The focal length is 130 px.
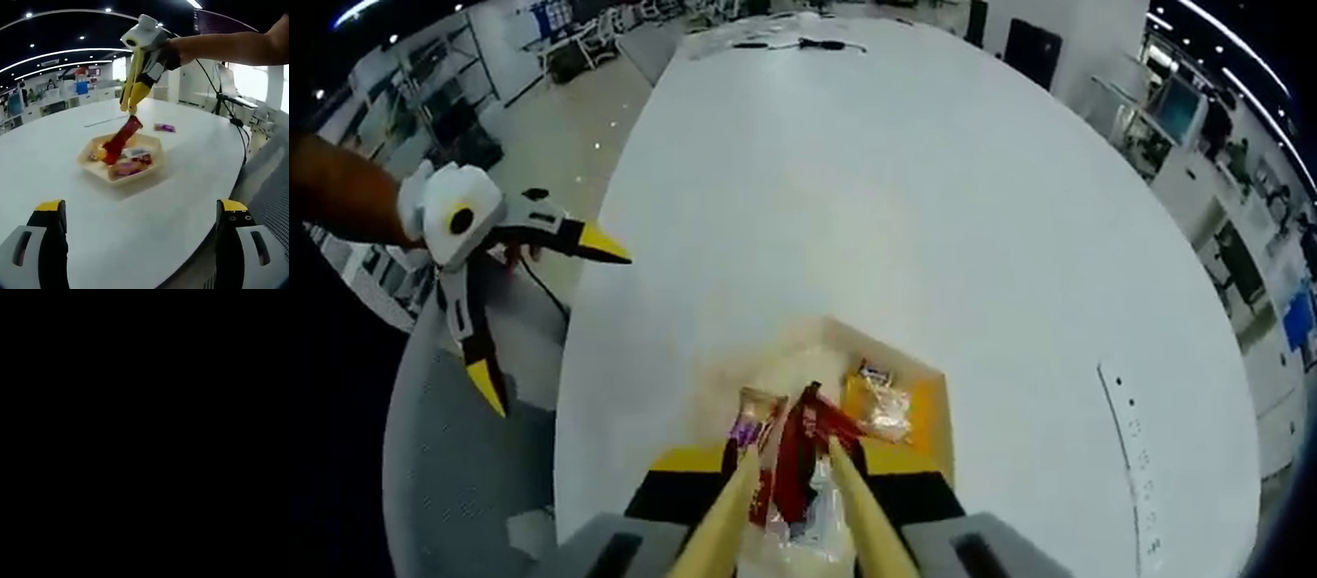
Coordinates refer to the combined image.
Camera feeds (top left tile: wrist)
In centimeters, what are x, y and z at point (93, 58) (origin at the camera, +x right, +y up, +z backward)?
(-255.5, 441.4, -505.1)

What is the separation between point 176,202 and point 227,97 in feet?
3.016

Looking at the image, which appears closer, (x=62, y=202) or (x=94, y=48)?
(x=62, y=202)

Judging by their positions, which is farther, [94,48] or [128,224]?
[94,48]

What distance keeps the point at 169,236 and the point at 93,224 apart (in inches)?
4.71

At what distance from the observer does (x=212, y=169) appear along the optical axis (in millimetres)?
283

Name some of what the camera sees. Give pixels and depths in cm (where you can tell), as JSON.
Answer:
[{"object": "beige hexagonal tray", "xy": [86, 161], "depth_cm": 29.1}, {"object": "small purple packet", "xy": [164, 128], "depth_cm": 48.4}, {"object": "grey mesh chair", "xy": [280, 181]}, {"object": "red snack packet", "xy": [120, 136], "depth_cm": 28.1}, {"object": "white table", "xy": [33, 168], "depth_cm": 26.1}]

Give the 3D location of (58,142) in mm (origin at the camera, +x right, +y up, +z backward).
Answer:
(-327, 9, -404)

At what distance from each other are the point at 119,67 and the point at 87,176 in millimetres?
6208

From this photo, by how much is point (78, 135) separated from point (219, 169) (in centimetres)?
49.2

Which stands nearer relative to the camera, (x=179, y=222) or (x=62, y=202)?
(x=62, y=202)

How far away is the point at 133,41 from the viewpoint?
7.59 inches

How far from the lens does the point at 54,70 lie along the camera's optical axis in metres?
4.349

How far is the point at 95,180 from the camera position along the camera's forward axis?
0.251 m

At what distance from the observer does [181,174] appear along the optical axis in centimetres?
27.1

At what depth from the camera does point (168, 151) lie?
0.358m

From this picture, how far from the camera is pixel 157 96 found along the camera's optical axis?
3980mm

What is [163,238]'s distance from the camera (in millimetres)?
147
